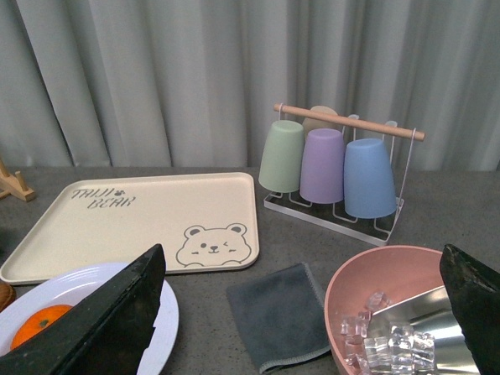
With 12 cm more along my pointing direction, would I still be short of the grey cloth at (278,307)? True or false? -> True
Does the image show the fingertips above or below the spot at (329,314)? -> Above
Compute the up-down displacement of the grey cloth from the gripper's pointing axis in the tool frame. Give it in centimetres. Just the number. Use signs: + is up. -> -29.1
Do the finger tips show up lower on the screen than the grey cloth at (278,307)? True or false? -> False
